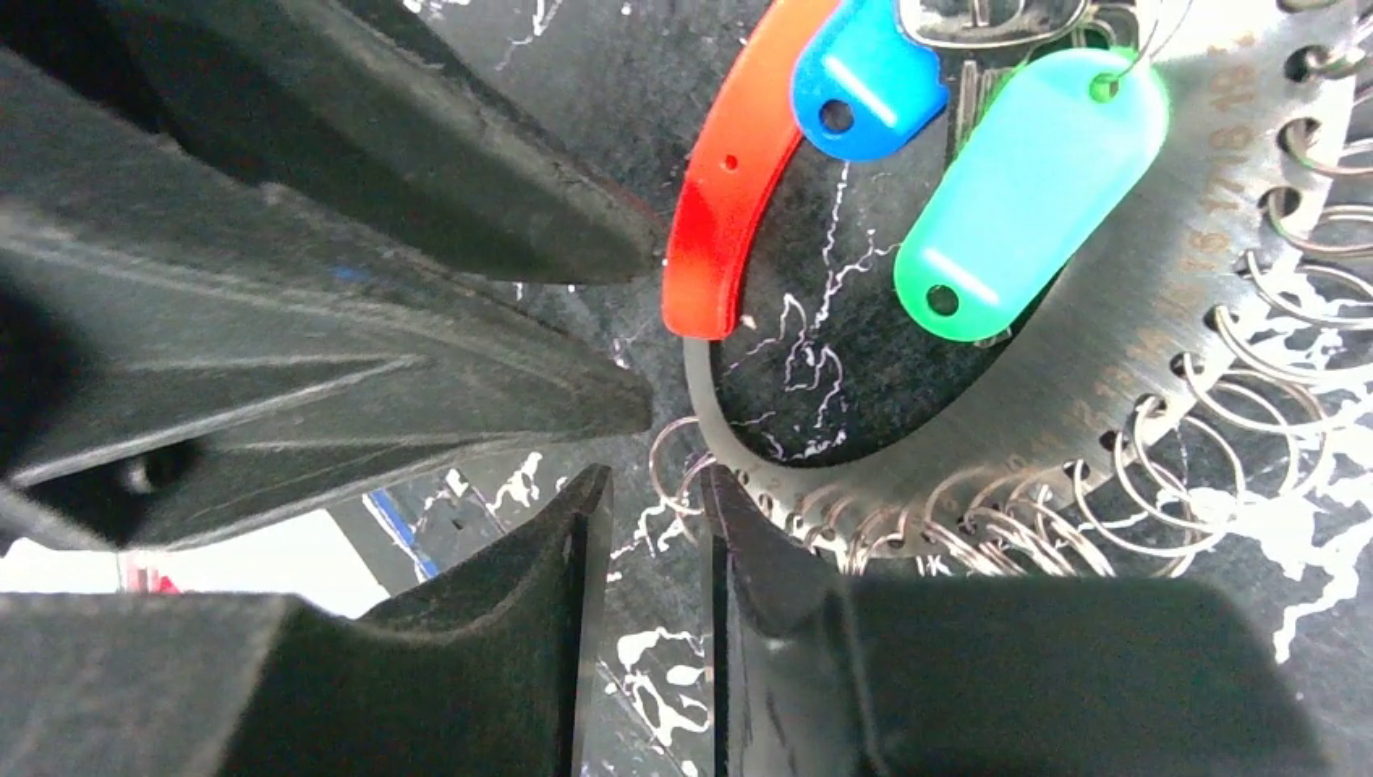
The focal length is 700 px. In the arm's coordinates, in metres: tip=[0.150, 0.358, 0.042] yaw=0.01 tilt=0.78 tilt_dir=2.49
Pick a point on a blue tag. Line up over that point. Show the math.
Blue tag: at (870, 96)
Where the gripper would land: (721, 432)
Gap right in the image ≈ 0.035 m
Gap up in the image ≈ 0.076 m
Image right, in the arm's axes = (cos(yaw), sin(yaw)) = (cos(0.01), sin(0.01)) = (1.000, 0.010)
Image up, in the arm's axes = (-sin(yaw), cos(yaw)) = (-0.010, 1.000)
Move = gap right × image right + gap up × image up = 0.035 × (1.000, 0.010) + 0.076 × (-0.010, 1.000) = (0.034, 0.076) m
Target = tip + move = (0.150, 0.358) + (0.034, 0.076) = (0.184, 0.434) m
Distance to move = √(0.034² + 0.076²) = 0.083 m
Lined up before moving (within 0.02 m)? 0.083 ≥ 0.02, so no
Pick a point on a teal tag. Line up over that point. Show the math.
Teal tag: at (1066, 141)
Where the gripper would land: (721, 432)
Gap right in the image ≈ 0.065 m
Gap up in the image ≈ 0.070 m
Image right, in the arm's axes = (cos(yaw), sin(yaw)) = (cos(0.01), sin(0.01)) = (1.000, 0.010)
Image up, in the arm's axes = (-sin(yaw), cos(yaw)) = (-0.010, 1.000)
Move = gap right × image right + gap up × image up = 0.065 × (1.000, 0.010) + 0.070 × (-0.010, 1.000) = (0.064, 0.071) m
Target = tip + move = (0.150, 0.358) + (0.064, 0.071) = (0.214, 0.429) m
Distance to move = √(0.064² + 0.071²) = 0.096 m
Lined up before moving (within 0.02 m)? 0.096 ≥ 0.02, so no
